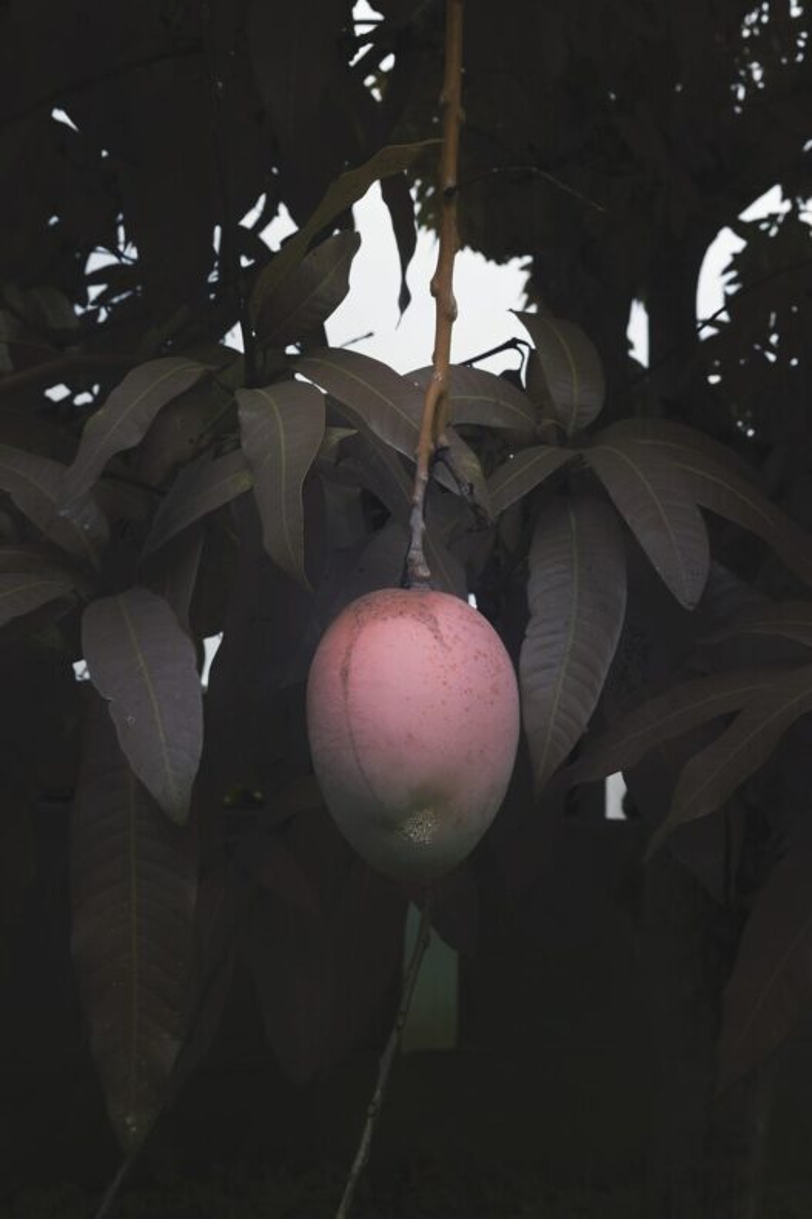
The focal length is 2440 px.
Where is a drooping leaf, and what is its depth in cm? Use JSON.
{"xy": [130, 930], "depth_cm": 105.1}
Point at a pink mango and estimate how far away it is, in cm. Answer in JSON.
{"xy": [412, 728], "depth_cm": 82.0}
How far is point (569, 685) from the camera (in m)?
1.070
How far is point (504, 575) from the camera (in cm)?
129.4
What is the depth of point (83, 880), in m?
1.070
